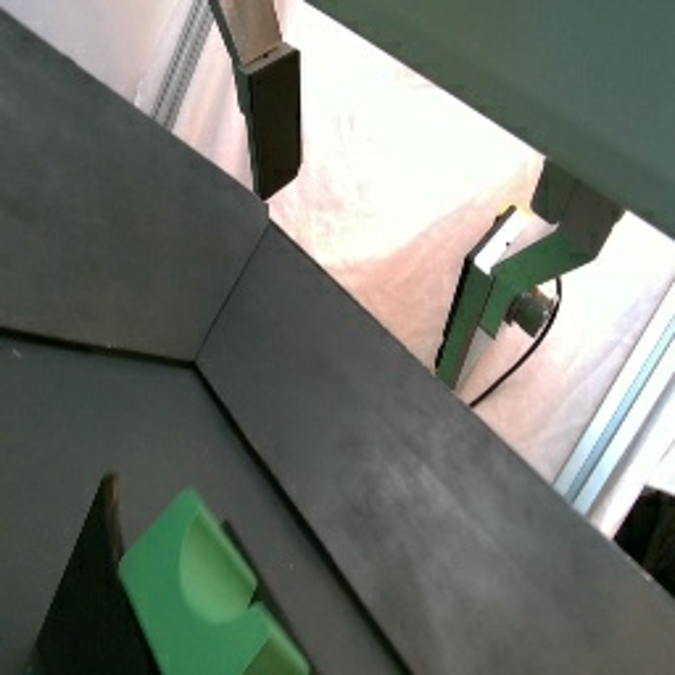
Between the surface at (x=67, y=264) and the surface at (x=349, y=122), which is further from where the shot was taken? -> It would be the surface at (x=349, y=122).
Between the surface at (x=333, y=72) and the surface at (x=286, y=497), which is further from where the shot was taken? -> It would be the surface at (x=333, y=72).
Between the surface at (x=439, y=607) and the surface at (x=238, y=420), which is further from where the shot was taken? -> It would be the surface at (x=238, y=420).
how far away is the surface at (x=615, y=423) from the camera in this shot
Answer in centimetres. No need to be exact. -> Maybe 45 cm.
